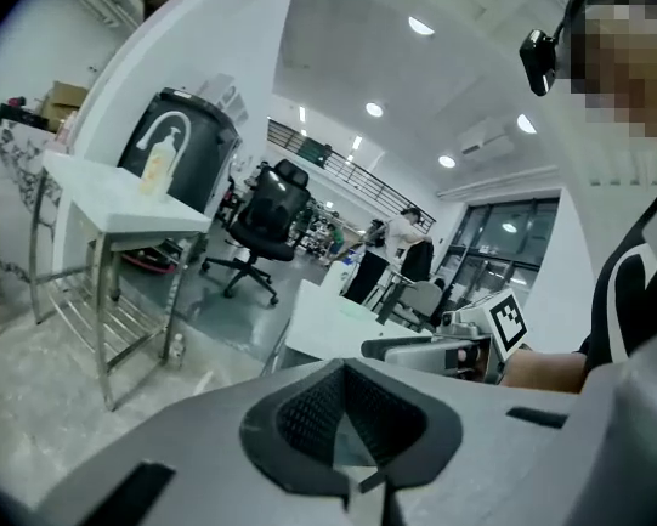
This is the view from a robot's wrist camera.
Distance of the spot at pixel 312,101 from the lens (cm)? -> 504.3 centimeters
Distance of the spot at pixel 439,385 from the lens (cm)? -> 6.0 centimeters
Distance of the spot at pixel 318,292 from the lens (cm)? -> 65.4 centimeters
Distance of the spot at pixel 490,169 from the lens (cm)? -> 419.6 centimeters
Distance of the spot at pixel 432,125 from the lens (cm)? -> 451.0 centimeters
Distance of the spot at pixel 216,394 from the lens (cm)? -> 6.1 centimeters
